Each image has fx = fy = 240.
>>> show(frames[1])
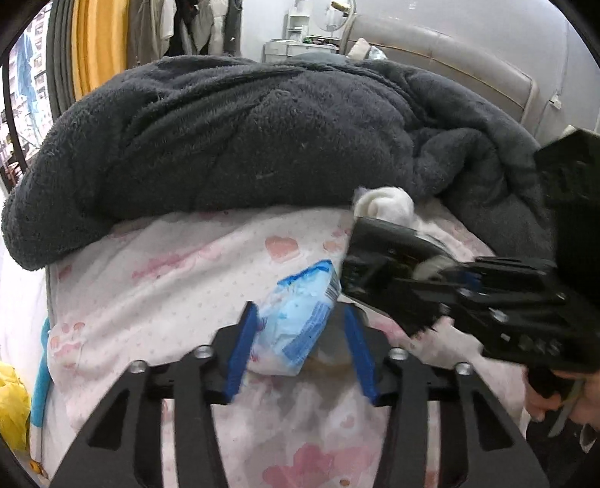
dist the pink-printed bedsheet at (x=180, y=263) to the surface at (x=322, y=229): 5 inches
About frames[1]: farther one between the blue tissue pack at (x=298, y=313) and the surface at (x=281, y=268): The surface at (x=281, y=268)
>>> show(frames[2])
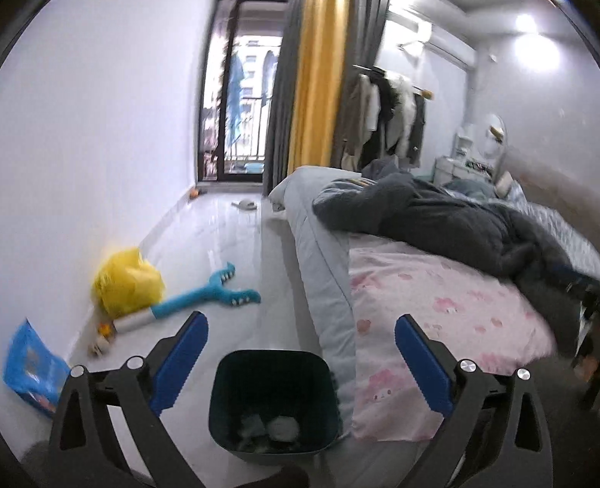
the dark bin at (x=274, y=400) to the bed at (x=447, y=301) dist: 19 inches
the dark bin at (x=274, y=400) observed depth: 20 inches
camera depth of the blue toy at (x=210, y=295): 36 inches
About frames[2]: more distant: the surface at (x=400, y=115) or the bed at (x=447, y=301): The surface at (x=400, y=115)
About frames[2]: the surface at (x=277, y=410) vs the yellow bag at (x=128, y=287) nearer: The surface at (x=277, y=410)
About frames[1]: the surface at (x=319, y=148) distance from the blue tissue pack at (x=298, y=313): 6 inches
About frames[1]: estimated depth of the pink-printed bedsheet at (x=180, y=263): 7 inches
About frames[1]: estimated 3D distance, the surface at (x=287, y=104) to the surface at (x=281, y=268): 6 inches
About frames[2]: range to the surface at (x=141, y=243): 43 inches
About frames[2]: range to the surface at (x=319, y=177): 44 inches
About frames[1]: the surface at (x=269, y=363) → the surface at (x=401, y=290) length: 3 inches
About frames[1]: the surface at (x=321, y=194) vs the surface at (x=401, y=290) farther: The surface at (x=321, y=194)
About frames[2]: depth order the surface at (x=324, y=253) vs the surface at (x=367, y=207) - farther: The surface at (x=324, y=253)
